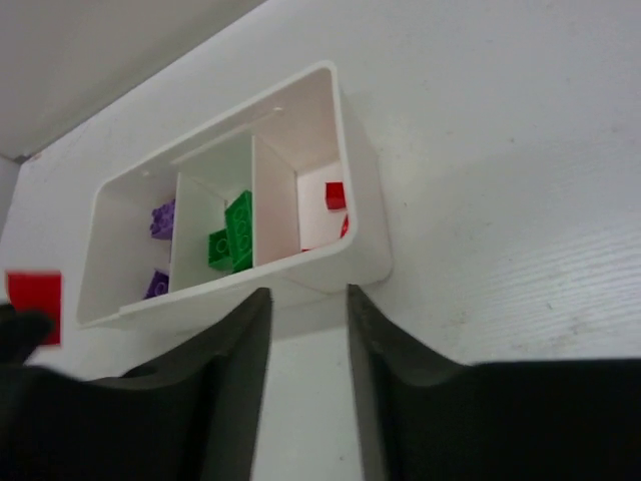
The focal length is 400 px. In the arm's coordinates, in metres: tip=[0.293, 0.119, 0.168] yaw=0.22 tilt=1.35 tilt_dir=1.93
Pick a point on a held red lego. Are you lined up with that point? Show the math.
Held red lego: at (33, 301)
Where the gripper would land, going straight down: (430, 351)
Gap right in the image ≈ -0.104 m
Gap up in the image ≈ 0.002 m
Image right, in the arm's axes = (cos(yaw), sin(yaw)) = (cos(0.22), sin(0.22)) = (0.976, 0.218)
Image up, in the arm's axes = (-sin(yaw), cos(yaw)) = (-0.218, 0.976)
Move = gap right × image right + gap up × image up = -0.104 × (0.976, 0.218) + 0.002 × (-0.218, 0.976) = (-0.102, -0.021) m
New position = tip + move = (0.293, 0.119) + (-0.102, -0.021) = (0.191, 0.098) m
Length of the move = √((-0.102)² + (-0.021)²) = 0.104 m
Lined up (within 0.02 m)? 0.104 ≥ 0.02, so no
